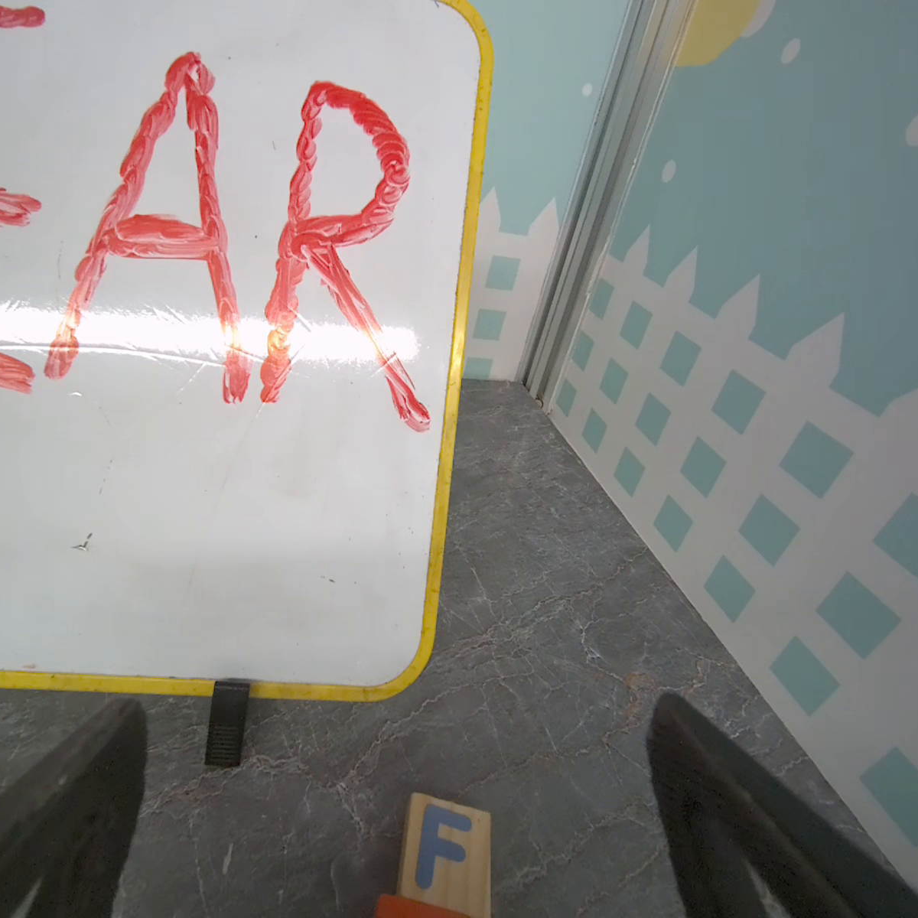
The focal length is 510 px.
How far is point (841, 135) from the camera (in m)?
0.272
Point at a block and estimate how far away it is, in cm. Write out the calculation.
Pixel: (447, 830)
Opposite edges: (402, 849), (489, 861)
Span in pixels = √((489 − 402)² + (861 − 849)²) = 88 px
Physical span ≈ 3.0 cm
Depth = focal length × physical span / span in pixels = 510 × 3.0 / 88 = 17.4 cm
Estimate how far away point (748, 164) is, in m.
0.325
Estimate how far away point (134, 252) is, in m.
0.203
